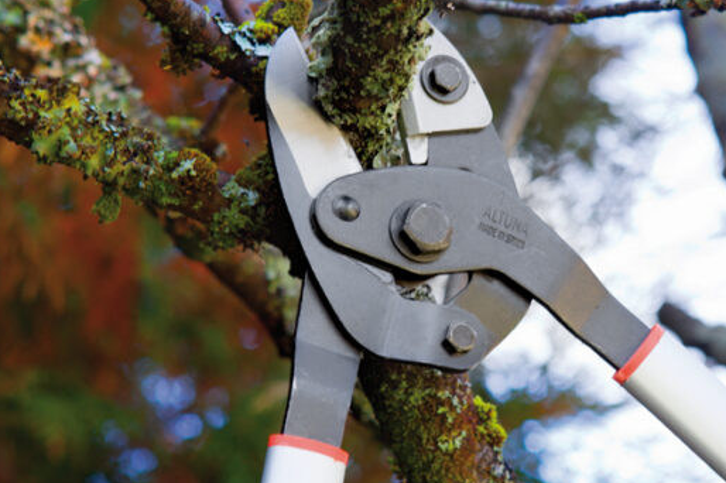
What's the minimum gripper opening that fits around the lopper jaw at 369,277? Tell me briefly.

85 mm

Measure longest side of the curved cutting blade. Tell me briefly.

Roughly 134 mm.

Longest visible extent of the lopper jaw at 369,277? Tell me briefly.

Roughly 145 mm.

